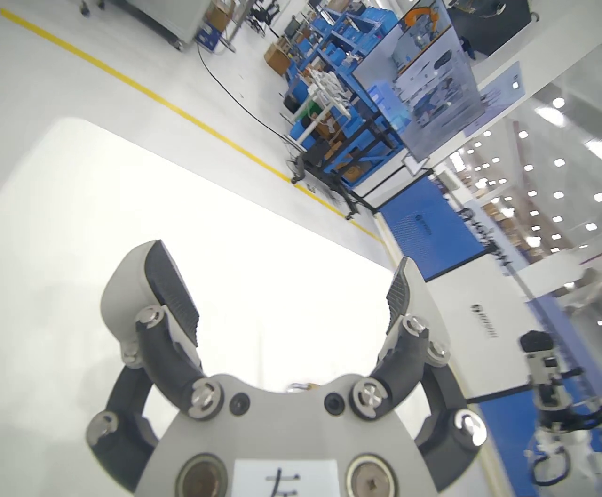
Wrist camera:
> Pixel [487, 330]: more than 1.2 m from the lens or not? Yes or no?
yes
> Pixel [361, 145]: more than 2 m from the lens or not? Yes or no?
yes
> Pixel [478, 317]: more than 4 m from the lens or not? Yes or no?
no
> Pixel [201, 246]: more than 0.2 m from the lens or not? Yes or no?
yes
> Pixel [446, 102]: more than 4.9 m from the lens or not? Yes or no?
no
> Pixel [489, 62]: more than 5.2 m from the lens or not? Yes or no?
no
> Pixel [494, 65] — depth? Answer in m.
2.27
